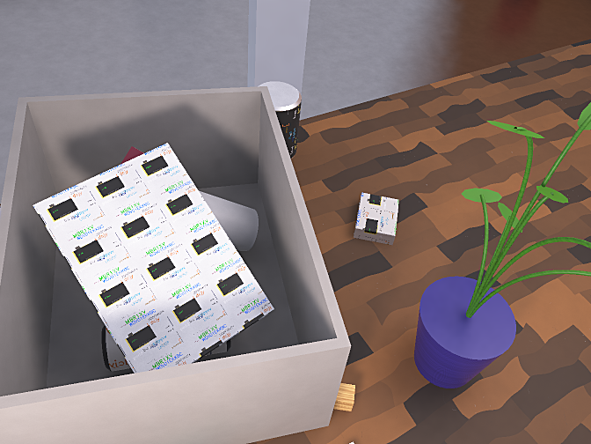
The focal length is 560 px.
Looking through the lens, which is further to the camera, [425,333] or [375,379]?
[375,379]

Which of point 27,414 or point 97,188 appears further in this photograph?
point 97,188

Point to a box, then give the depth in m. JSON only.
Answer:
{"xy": [376, 218], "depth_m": 0.808}

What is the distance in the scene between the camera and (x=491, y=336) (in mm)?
594

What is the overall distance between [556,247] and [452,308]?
310 millimetres

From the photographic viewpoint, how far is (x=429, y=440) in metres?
0.61

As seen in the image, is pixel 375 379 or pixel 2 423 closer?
pixel 2 423

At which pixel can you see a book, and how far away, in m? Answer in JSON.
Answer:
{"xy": [154, 261], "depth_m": 0.585}

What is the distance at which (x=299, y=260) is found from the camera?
62.1 cm

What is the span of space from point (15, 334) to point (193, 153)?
1.139 feet

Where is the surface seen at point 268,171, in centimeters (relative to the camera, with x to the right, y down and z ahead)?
(-3.5, -6.8, 75.6)

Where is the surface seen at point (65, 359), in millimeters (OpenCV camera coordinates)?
(-257, 154, 648)

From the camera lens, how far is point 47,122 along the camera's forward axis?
71.4cm

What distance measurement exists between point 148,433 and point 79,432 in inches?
2.41

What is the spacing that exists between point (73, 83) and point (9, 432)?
2.19 m

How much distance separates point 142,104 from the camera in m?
0.72

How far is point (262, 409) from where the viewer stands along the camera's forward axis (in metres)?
0.55

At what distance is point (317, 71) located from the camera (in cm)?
262.3

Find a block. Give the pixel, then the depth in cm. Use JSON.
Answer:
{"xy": [345, 397], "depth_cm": 61.7}

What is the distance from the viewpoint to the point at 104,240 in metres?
0.58
